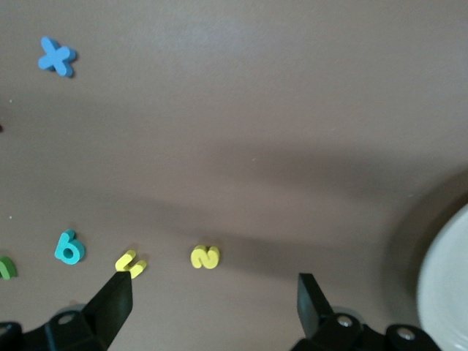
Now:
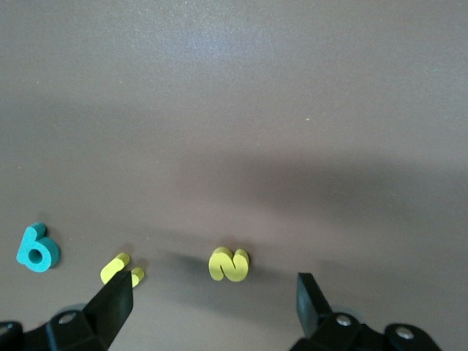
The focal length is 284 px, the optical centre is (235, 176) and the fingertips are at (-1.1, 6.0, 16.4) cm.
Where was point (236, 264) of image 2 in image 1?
[210, 256]
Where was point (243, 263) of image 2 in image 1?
[214, 255]
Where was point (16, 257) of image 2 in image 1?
[54, 254]
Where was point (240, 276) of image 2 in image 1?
[213, 265]
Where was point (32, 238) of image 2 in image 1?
[65, 240]
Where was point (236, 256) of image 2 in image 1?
[209, 251]
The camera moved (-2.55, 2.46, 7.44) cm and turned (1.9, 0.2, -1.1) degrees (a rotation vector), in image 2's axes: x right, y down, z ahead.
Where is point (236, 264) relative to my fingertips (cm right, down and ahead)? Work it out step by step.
In image 1: (210, 256)
Lens distortion: small
With the camera's turn undone = (210, 256) rotated by (-1.9, -0.2, 1.1) degrees = (207, 266)
Parallax in x = 207 − 236 = -29 px
Pixels from centre = 207 − 235 = -28 px
Depth = (focal length × move right − pixels from centre × move ahead) ÷ parallax = (284 × (-2.55) − (-28) × 7.44) ÷ (-29) = (-724.2 − (-208.32)) ÷ (-29) = -515.88 ÷ (-29) = 17.8 cm
Right of the camera = (x − centre x) × depth ÷ focal length = (236 − 235) × 17.8 ÷ 284 = 0.1 cm
Down from the camera = (y − centre y) × depth ÷ focal length = (264 − 176) × 17.8 ÷ 284 = 5.5 cm
From the fingertips = (right, down, depth) − fingertips = (0.1, 5.5, 17.8) − (-1.1, 6.0, 16.4) = (1.2, -0.5, 1.4) cm
Between the fingers? maybe
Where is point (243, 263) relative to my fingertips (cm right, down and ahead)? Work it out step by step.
In image 1: (214, 255)
Lens distortion: small
With the camera's turn undone = (214, 255) rotated by (-1.9, -0.2, 1.1) degrees = (211, 265)
Parallax in x = 211 − 243 = -32 px
Pixels from centre = 211 − 235 = -24 px
Depth = (focal length × move right − pixels from centre × move ahead) ÷ parallax = (284 × (-2.55) − (-24) × 7.44) ÷ (-32) = (-724.2 − (-178.56)) ÷ (-32) = -545.64 ÷ (-32) = 17.1 cm
Right of the camera = (x − centre x) × depth ÷ focal length = (243 − 235) × 17.1 ÷ 284 = 0.5 cm
Down from the camera = (y − centre y) × depth ÷ focal length = (263 − 176) × 17.1 ÷ 284 = 5.2 cm
From the fingertips = (right, down, depth) − fingertips = (0.5, 5.2, 17.1) − (-1.1, 6.0, 16.4) = (1.6, -0.8, 0.7) cm
Between the fingers? maybe
